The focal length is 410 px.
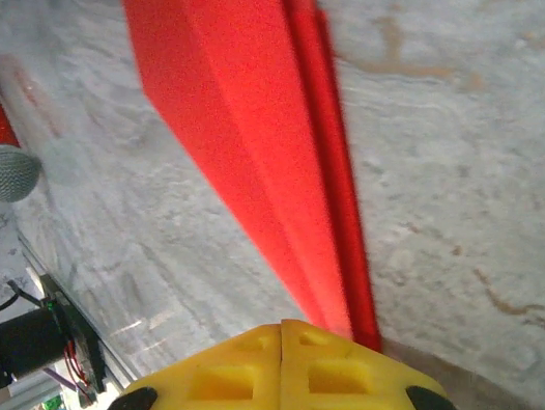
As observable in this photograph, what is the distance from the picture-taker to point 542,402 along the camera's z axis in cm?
7.2

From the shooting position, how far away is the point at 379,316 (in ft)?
0.32

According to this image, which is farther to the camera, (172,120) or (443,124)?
(172,120)

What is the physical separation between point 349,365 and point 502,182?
0.04 metres

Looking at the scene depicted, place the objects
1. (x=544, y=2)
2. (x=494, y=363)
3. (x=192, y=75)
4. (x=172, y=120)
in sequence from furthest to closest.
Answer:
(x=172, y=120) → (x=192, y=75) → (x=494, y=363) → (x=544, y=2)

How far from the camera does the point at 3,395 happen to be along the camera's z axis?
1.347ft

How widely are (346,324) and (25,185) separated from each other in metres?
0.35

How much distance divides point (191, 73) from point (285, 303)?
7.8 cm

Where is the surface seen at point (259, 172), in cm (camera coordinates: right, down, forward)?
(-0.4, -0.9, 11.4)

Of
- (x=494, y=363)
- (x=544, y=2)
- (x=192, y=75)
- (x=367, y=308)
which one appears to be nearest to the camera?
(x=544, y=2)

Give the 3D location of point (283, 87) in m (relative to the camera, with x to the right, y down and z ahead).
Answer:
(0.003, -0.028, 0.095)

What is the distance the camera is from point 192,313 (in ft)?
0.61

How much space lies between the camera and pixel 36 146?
1.188ft

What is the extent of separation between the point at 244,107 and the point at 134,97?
0.08 meters

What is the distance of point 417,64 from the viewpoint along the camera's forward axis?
0.07 meters

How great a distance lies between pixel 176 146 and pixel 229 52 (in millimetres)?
54

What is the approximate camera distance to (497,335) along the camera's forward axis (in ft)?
0.24

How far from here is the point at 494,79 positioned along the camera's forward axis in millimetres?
62

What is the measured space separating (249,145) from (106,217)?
0.17 metres

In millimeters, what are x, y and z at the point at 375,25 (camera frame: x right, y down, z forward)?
(20, -34, 75)

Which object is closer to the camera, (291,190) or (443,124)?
(443,124)

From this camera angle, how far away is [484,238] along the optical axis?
0.234 ft
